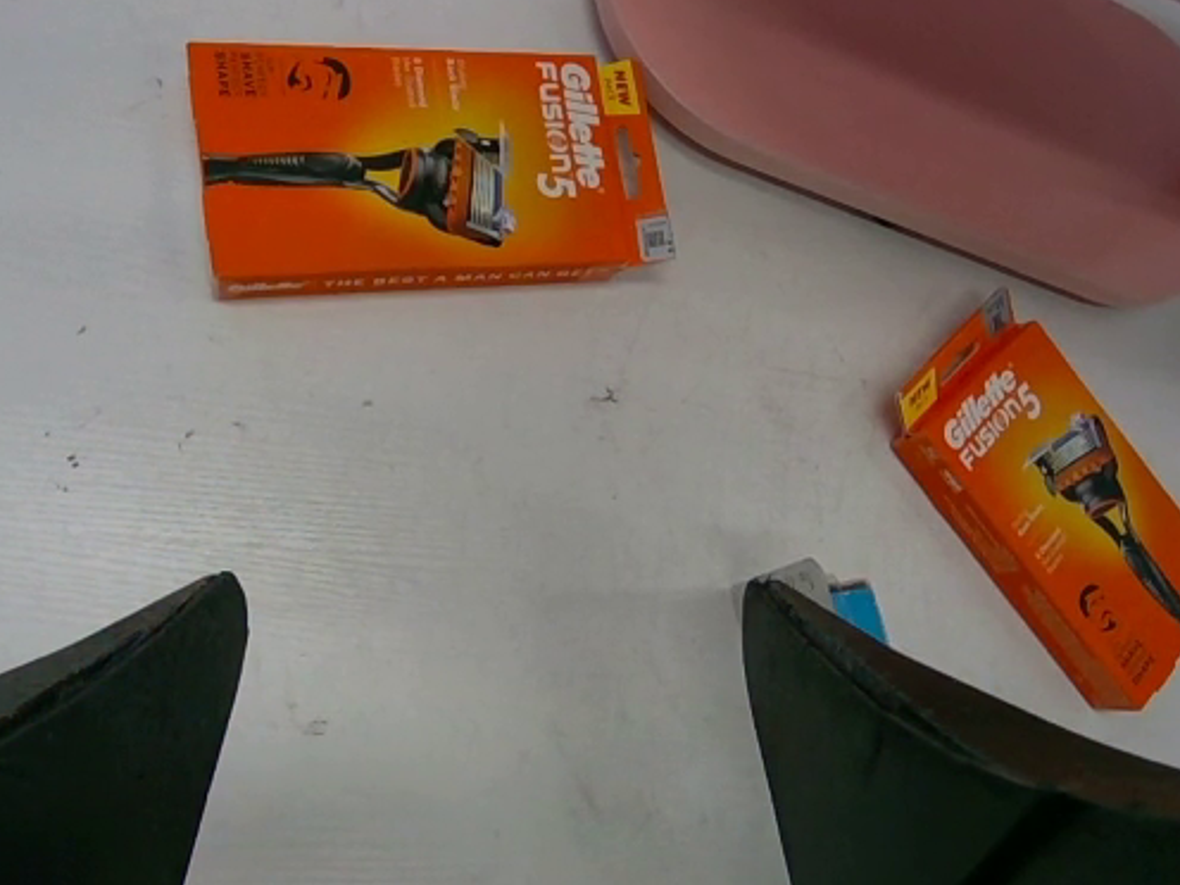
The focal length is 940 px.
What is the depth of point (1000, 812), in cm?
6.9
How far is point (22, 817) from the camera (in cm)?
8.5
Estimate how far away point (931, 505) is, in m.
0.461
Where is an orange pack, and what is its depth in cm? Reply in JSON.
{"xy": [1012, 446], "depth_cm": 45.3}
